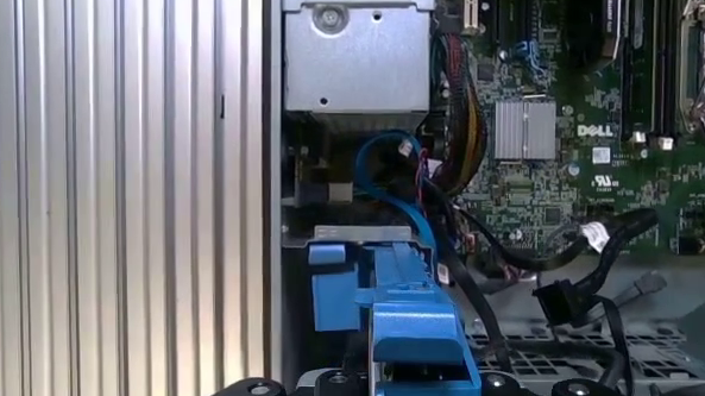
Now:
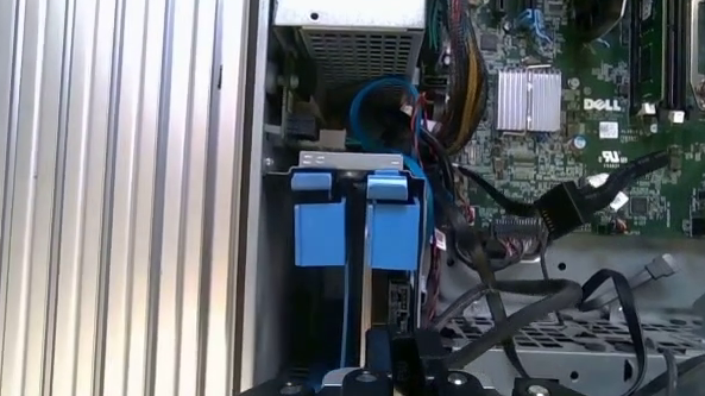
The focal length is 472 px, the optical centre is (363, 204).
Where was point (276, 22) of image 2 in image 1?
[288, 107]
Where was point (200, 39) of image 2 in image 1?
[201, 72]
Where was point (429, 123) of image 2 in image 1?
[430, 164]
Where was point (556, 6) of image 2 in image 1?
[551, 34]
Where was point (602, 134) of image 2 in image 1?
[595, 160]
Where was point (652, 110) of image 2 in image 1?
[642, 138]
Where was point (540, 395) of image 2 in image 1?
on the gripper
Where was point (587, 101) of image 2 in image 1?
[581, 128]
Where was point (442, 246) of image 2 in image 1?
[445, 280]
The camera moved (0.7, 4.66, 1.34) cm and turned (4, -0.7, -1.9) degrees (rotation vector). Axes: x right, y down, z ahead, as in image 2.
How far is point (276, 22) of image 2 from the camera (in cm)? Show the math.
Same point in image 1: (288, 107)
Lens distortion: small
Without the rotation = (288, 107) rotated by (-4, 0.7, 1.9) degrees = (297, 139)
Parallax in y = 139 - 22 = 117 px
Pixels from centre = 139 - 204 = -65 px
Depth = (focal length * move down - pixels from centre * move ahead) / parallax = (472 * 4.66 - (-65) * 1.34) / 117 = (2199.52 - (-87.1)) / 117 = 2286.62 / 117 = 19.5 cm
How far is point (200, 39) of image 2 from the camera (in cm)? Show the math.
Same point in image 1: (201, 72)
Lens distortion: small
Without the rotation = (201, 72) rotated by (-4, 0.7, 1.9) degrees = (214, 102)
Parallax in y = 102 - 39 = 63 px
Pixels from centre = 102 - 204 = -102 px
Depth = (focal length * move down - pixels from centre * move ahead) / parallax = (472 * 4.66 - (-102) * 1.34) / 63 = (2199.52 - (-136.68)) / 63 = 2336.2 / 63 = 37.1 cm
